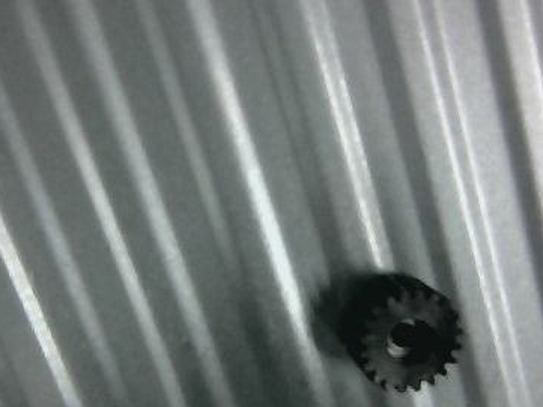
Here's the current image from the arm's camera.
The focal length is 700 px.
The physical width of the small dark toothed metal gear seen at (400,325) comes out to 21 millimeters.
